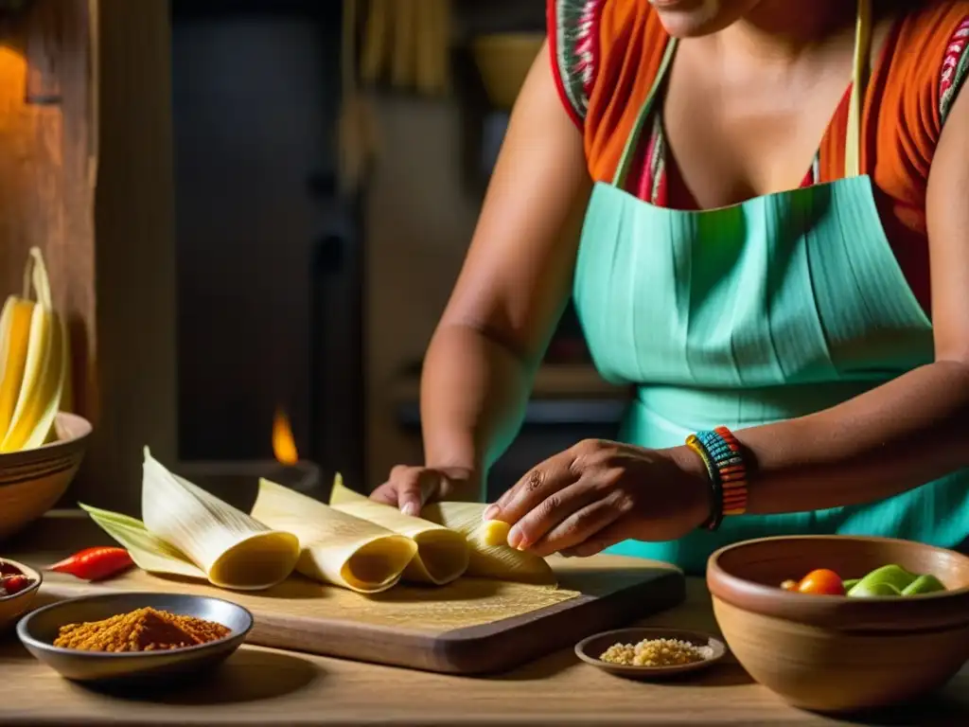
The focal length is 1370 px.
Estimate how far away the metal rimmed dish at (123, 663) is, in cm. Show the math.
Edge pixels: (16, 627), (252, 627)
Actual size ~ 20.6 cm
Apparent size = 252 - 16 = 236 px
Depth = focal length * actual size / apparent size = 1370 * 20.6 / 236 = 119.6 cm
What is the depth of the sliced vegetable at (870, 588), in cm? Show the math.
Edge pixels: (847, 592), (900, 592)
Actual size ~ 4.3 cm
Apparent size = 900 - 847 = 53 px
Depth = focal length * actual size / apparent size = 1370 * 4.3 / 53 = 111.2 cm
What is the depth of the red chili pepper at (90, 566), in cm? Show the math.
Edge pixels: (48, 570), (127, 551)
Actual size ~ 9.1 cm
Apparent size = sqrt((127 - 48)**2 + (570 - 551)**2) = 81 px
Depth = focal length * actual size / apparent size = 1370 * 9.1 / 81 = 153.9 cm
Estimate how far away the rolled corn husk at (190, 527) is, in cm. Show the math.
Edge pixels: (81, 504), (300, 551)
Actual size ~ 24.5 cm
Apparent size = sqrt((300 - 81)**2 + (551 - 504)**2) = 224 px
Depth = focal length * actual size / apparent size = 1370 * 24.5 / 224 = 149.8 cm
